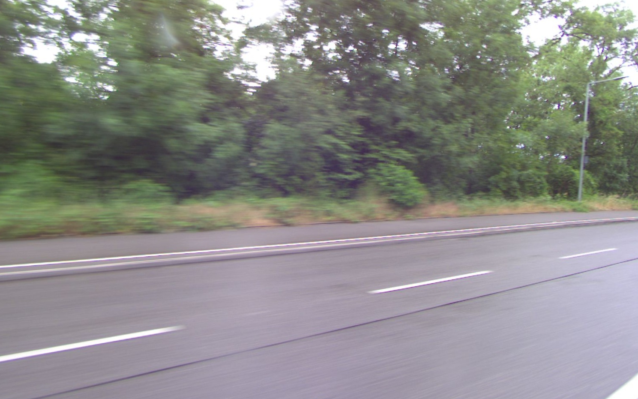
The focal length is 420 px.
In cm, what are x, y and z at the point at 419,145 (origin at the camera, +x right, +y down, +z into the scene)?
(433, -223, 1850)

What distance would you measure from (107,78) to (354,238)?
7.34 metres

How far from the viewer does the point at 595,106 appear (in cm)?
3146

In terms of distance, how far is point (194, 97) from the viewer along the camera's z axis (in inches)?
442

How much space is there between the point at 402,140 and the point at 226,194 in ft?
27.6

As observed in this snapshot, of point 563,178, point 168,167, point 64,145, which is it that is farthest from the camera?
point 563,178

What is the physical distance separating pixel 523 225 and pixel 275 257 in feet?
36.0

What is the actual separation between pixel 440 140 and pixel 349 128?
4774 millimetres

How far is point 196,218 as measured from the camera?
1093 cm

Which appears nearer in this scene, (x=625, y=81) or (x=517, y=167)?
(x=517, y=167)

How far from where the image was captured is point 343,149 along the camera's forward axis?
670 inches

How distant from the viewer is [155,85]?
11.5 metres

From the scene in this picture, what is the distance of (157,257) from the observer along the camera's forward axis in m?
7.57

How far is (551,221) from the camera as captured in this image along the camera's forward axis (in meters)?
17.3

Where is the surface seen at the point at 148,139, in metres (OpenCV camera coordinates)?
(-4.99, -1.69, 12.04)

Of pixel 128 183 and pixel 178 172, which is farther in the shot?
pixel 178 172

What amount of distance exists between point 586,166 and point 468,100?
17.2m

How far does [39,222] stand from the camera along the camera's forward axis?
28.3 feet

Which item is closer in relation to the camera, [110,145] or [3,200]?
[3,200]

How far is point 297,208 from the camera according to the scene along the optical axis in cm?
1338

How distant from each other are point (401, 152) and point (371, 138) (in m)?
1.40

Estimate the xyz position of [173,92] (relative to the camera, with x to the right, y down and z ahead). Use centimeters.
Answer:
(-441, -312, 1246)

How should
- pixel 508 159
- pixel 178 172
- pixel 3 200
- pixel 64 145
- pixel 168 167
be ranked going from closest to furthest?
1. pixel 3 200
2. pixel 64 145
3. pixel 168 167
4. pixel 178 172
5. pixel 508 159
